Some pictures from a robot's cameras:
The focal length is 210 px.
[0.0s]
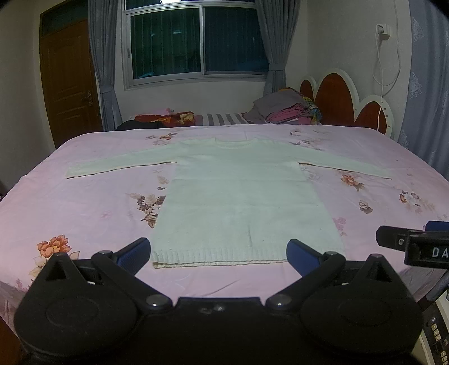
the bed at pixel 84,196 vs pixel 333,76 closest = The bed at pixel 84,196.
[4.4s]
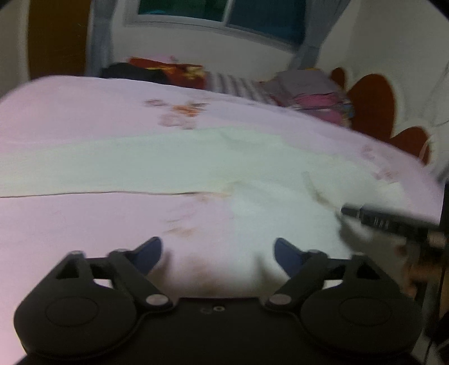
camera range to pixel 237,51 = 159 cm.
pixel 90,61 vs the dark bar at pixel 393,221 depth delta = 112 cm.
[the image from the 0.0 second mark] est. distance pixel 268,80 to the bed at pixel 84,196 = 224 cm.
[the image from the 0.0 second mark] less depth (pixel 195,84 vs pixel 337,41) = Pixel 337,41.
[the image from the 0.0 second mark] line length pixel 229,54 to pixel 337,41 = 119 cm.
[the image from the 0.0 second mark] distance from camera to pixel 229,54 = 197 cm.
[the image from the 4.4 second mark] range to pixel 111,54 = 142 cm.
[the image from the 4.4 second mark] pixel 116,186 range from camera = 23 cm.
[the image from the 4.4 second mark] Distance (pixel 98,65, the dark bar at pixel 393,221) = 206 cm.
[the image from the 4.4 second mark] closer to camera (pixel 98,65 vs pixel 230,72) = Pixel 98,65.
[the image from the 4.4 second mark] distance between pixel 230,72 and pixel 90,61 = 131 cm.
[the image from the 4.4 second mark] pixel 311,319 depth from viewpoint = 5 cm.
